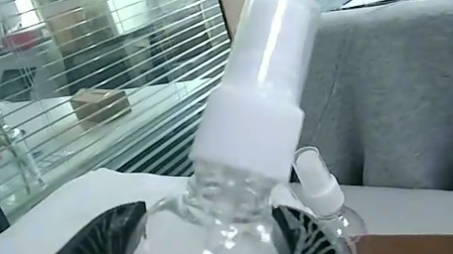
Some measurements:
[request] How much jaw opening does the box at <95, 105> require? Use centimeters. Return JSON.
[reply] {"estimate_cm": 7.3}
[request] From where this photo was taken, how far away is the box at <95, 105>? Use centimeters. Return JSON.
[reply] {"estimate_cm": 96.7}
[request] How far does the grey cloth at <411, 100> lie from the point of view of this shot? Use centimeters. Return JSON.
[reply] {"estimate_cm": 41.3}
